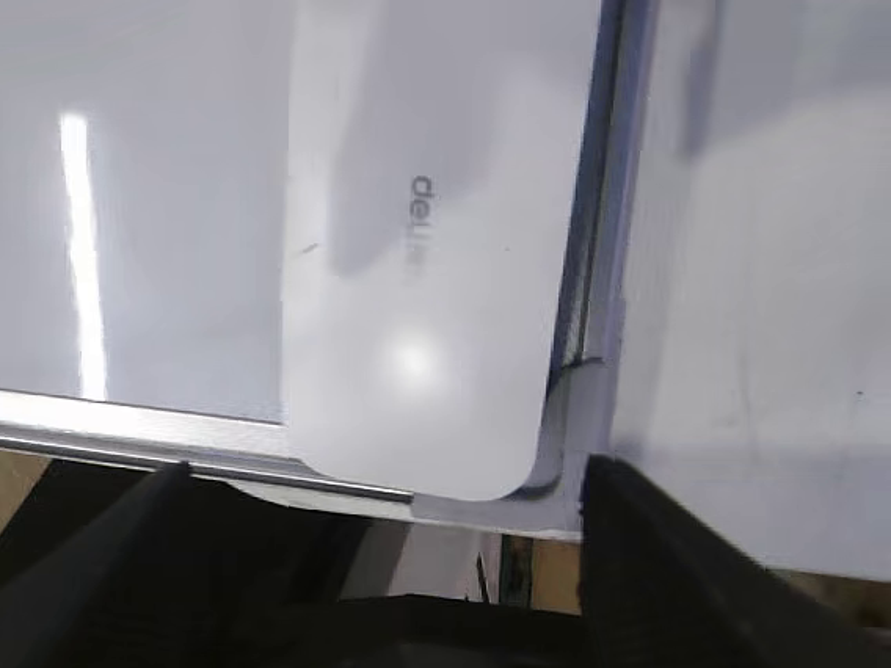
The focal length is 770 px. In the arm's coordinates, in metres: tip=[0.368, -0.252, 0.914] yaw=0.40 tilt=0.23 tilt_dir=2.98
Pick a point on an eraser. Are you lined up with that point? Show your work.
Eraser: at (427, 267)
Going straight down, the gripper lands at: (429, 386)
Error right in the picture ≈ -0.001 m
Error up in the picture ≈ 0.028 m
Picture right, in the arm's axes = (cos(yaw), sin(yaw)) = (cos(0.40), sin(0.40)) = (0.921, 0.389)
Picture up, in the arm's axes = (-sin(yaw), cos(yaw)) = (-0.389, 0.921)
Move = error right × picture right + error up × picture up = -0.001 × (0.921, 0.389) + 0.028 × (-0.389, 0.921) = (-0.012, 0.025) m
Target = tip + move = (0.368, -0.252) + (-0.012, 0.025) = (0.356, -0.227) m
Distance to move = √((-0.012)² + 0.025²) = 0.028 m
Lined up (within 0.02 m)? 0.028 ≥ 0.02, so no
